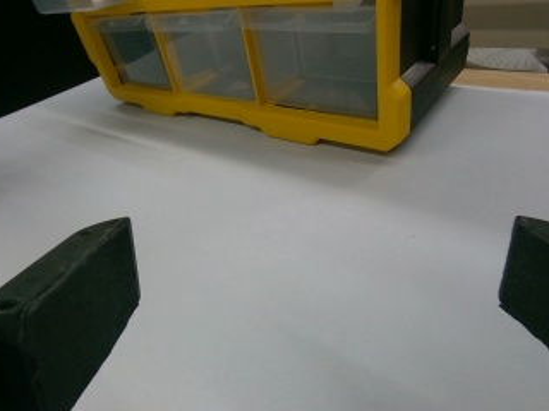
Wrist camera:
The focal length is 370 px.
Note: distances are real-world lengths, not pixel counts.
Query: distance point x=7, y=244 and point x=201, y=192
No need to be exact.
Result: 6 inches
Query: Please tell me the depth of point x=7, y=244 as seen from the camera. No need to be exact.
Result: 11 inches
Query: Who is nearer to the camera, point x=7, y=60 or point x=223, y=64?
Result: Point x=223, y=64
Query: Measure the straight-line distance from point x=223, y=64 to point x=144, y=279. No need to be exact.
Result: 8 inches
